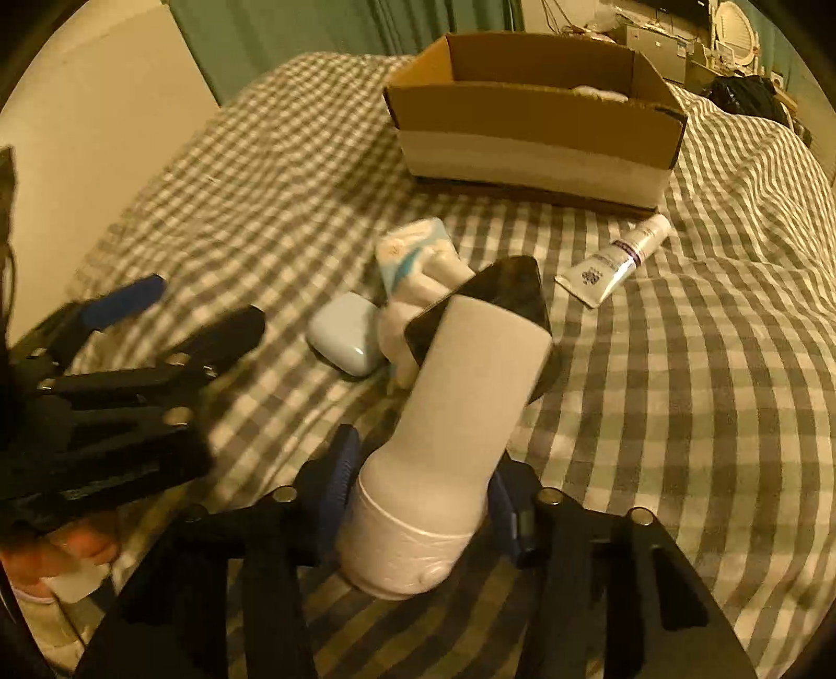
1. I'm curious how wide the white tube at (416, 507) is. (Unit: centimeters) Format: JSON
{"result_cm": 3.2}
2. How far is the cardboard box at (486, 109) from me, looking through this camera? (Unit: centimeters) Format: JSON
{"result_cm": 16.5}
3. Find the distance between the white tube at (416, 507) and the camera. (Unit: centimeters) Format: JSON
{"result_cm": 8.1}
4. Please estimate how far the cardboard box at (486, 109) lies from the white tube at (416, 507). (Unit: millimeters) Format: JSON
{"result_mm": 223}
